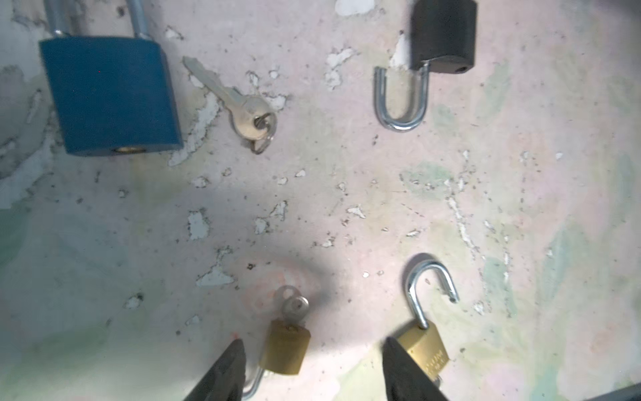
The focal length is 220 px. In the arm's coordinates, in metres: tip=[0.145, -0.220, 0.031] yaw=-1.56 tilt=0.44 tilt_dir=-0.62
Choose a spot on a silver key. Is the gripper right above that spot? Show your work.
Silver key: at (294, 307)
Where the gripper would land: (297, 318)
Error right in the image ≈ -0.001 m
Error up in the image ≈ 0.005 m
Image right, in the arm's axes = (cos(yaw), sin(yaw)) = (cos(-1.56), sin(-1.56)) = (0.011, -1.000)
Image up, in the arm's axes = (-sin(yaw), cos(yaw)) = (1.000, 0.011)
Move = error right × image right + error up × image up = -0.001 × (0.011, -1.000) + 0.005 × (1.000, 0.011) = (0.005, 0.001) m
Goal = tip + move = (0.145, -0.220) + (0.005, 0.001) = (0.150, -0.219) m
Distance to move = √(0.005² + 0.001²) = 0.005 m
Lined up (within 0.02 m)? 0.005 < 0.02, so yes
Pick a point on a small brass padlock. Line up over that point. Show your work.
Small brass padlock: at (286, 347)
Where the gripper would land: (297, 318)
Error right in the image ≈ -0.007 m
Error up in the image ≈ -0.009 m
Image right, in the arm's axes = (cos(yaw), sin(yaw)) = (cos(-1.56), sin(-1.56)) = (0.011, -1.000)
Image up, in the arm's axes = (-sin(yaw), cos(yaw)) = (1.000, 0.011)
Move = error right × image right + error up × image up = -0.007 × (0.011, -1.000) + (-0.009) × (1.000, 0.011) = (-0.009, 0.007) m
Goal = tip + move = (0.145, -0.220) + (-0.009, 0.007) = (0.136, -0.213) m
Distance to move = √((-0.009)² + 0.007²) = 0.011 m
Already lined up (within 0.02 m)? 0.011 < 0.02, so yes
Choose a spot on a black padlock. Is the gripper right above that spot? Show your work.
Black padlock: at (442, 34)
Where the gripper would land: (297, 318)
Error right in the image ≈ 0.070 m
Error up in the image ≈ 0.131 m
Image right, in the arm's axes = (cos(yaw), sin(yaw)) = (cos(-1.56), sin(-1.56)) = (0.011, -1.000)
Image up, in the arm's axes = (-sin(yaw), cos(yaw)) = (1.000, 0.011)
Move = error right × image right + error up × image up = 0.070 × (0.011, -1.000) + 0.131 × (1.000, 0.011) = (0.132, -0.069) m
Goal = tip + move = (0.145, -0.220) + (0.132, -0.069) = (0.277, -0.289) m
Distance to move = √(0.132² + (-0.069)²) = 0.149 m
Lined up (within 0.02 m)? 0.149 ≥ 0.02, so no
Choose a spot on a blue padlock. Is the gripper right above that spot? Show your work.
Blue padlock: at (111, 94)
Where the gripper would land: (297, 318)
Error right in the image ≈ -0.068 m
Error up in the image ≈ 0.093 m
Image right, in the arm's axes = (cos(yaw), sin(yaw)) = (cos(-1.56), sin(-1.56)) = (0.011, -1.000)
Image up, in the arm's axes = (-sin(yaw), cos(yaw)) = (1.000, 0.011)
Move = error right × image right + error up × image up = -0.068 × (0.011, -1.000) + 0.093 × (1.000, 0.011) = (0.092, 0.069) m
Goal = tip + move = (0.145, -0.220) + (0.092, 0.069) = (0.237, -0.151) m
Distance to move = √(0.092² + 0.069²) = 0.115 m
Lined up (within 0.02 m)? 0.115 ≥ 0.02, so no
